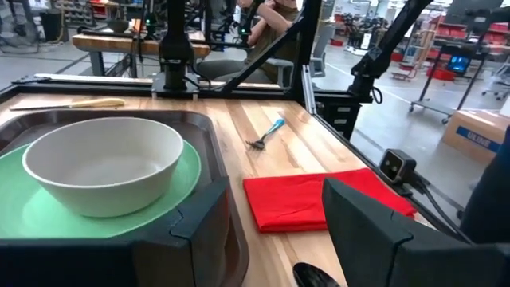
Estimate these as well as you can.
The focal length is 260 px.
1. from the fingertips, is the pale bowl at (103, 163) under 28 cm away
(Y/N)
N
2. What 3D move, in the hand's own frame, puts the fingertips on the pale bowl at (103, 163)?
left by 24.0 cm, then down by 10.0 cm, then forward by 25.6 cm
